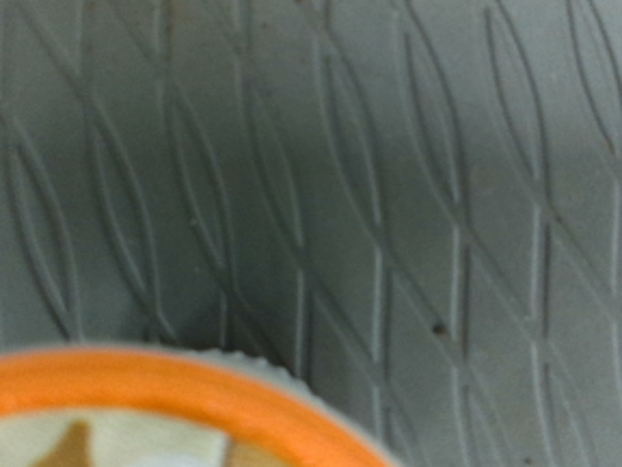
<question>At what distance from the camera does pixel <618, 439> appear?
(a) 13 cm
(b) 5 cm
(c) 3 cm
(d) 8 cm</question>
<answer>d</answer>
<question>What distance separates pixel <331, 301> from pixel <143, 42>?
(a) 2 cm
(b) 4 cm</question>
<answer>b</answer>
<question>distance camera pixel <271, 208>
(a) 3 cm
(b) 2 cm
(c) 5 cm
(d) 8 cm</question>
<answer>d</answer>
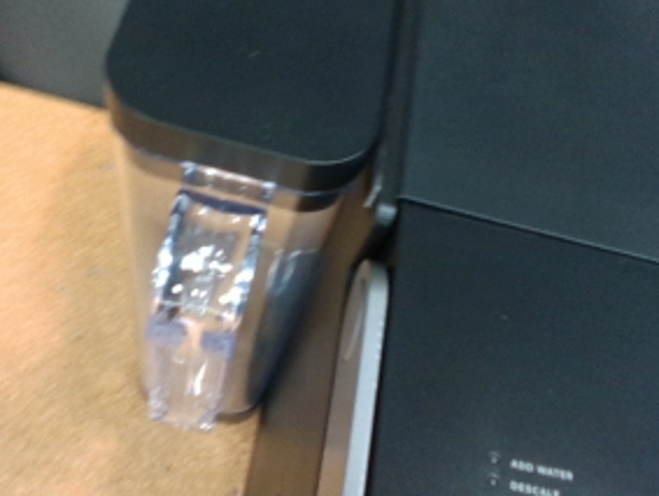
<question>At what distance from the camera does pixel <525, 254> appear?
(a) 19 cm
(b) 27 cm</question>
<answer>a</answer>
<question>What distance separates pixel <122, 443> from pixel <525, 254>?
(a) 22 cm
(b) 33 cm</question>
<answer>b</answer>
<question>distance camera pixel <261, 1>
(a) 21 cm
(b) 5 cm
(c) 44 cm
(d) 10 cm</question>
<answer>a</answer>
